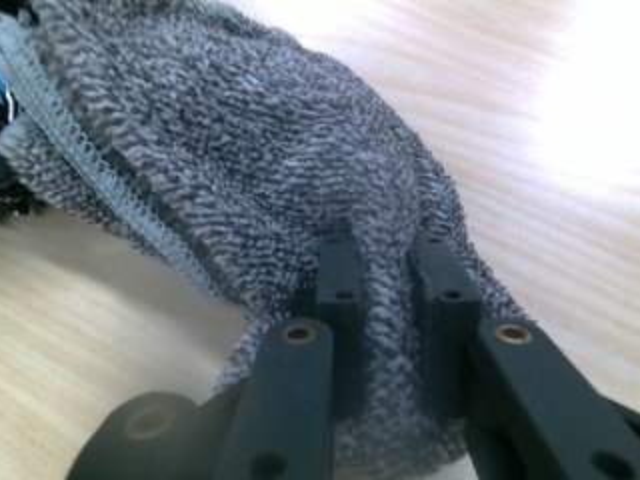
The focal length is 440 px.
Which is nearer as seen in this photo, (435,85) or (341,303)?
(341,303)

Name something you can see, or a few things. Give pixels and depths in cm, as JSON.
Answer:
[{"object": "grey cloth", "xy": [239, 151], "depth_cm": 9.8}, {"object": "table", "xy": [619, 151], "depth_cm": 17.0}]

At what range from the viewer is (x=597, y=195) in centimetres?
15.9

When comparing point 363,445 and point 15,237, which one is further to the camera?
point 15,237

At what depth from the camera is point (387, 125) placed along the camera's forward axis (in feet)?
0.39

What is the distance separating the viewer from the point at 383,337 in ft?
0.26

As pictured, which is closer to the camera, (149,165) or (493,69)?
(149,165)

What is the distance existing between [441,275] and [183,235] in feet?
0.18

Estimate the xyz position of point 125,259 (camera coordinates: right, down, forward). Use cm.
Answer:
(-6.3, 0.6, 14.3)

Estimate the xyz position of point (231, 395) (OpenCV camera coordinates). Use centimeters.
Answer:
(-1.3, 2.3, 6.6)

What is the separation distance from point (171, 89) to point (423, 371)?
0.259ft

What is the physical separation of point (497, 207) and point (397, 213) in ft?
0.25

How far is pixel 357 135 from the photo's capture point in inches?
4.07

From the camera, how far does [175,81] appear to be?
0.318ft

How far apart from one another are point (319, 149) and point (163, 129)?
3.4cm

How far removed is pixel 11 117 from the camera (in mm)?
134

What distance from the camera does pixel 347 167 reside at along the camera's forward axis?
0.10 meters

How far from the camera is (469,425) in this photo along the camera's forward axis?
0.07 meters
